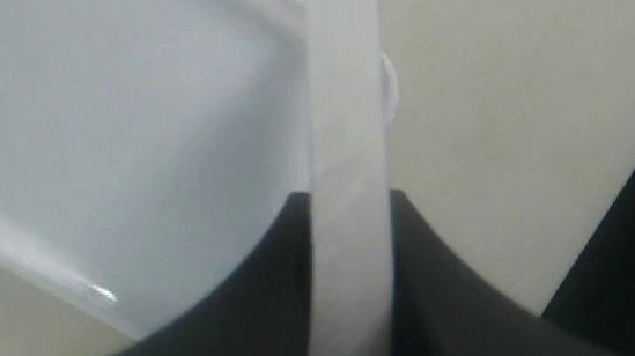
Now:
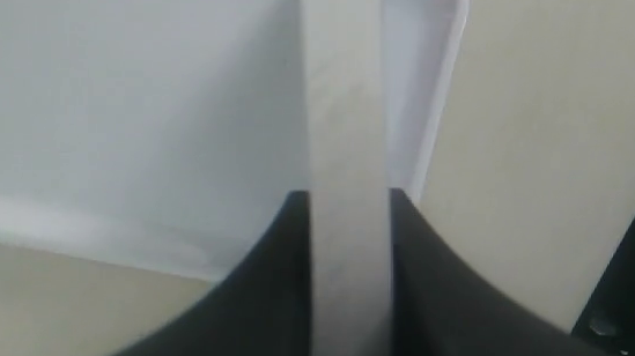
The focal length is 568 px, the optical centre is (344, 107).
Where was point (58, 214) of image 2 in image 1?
[23, 190]
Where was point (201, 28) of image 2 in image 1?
[178, 30]
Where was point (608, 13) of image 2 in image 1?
[567, 53]
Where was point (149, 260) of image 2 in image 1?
[103, 244]
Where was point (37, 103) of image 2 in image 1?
[18, 85]
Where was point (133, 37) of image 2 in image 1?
[114, 33]
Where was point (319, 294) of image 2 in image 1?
moved
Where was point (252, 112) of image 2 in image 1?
[217, 113]
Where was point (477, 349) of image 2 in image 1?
on the gripper
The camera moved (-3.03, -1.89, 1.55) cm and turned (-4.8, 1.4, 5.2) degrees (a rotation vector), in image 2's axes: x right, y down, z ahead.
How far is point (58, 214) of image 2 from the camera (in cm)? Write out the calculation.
In image 1: (23, 190)
Lens distortion: small
Corrected for the turn = (23, 190) rotated by (4.8, -1.4, -5.2) degrees = (15, 172)
Disparity in x = 15 - 58 = -43 px
Pixels from centre = 15 - 344 = -329 px
Depth = (focal length * move right - pixels from centre * move ahead) / disparity = (568 * (-3.03) - (-329) * 1.55) / (-43) = (-1721.04 - (-509.95)) / (-43) = -1211.09 / (-43) = 28.2 cm
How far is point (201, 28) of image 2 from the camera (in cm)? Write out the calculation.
In image 1: (178, 30)
Lens distortion: small
Corrected for the turn = (178, 30) rotated by (4.8, -1.4, -5.2) degrees = (152, -3)
Disparity in x = 152 - 201 = -49 px
Pixels from centre = 152 - 344 = -192 px
Depth = (focal length * move right - pixels from centre * move ahead) / disparity = (568 * (-3.03) - (-192) * 1.55) / (-49) = (-1721.04 - (-297.6)) / (-49) = -1423.44 / (-49) = 29.0 cm
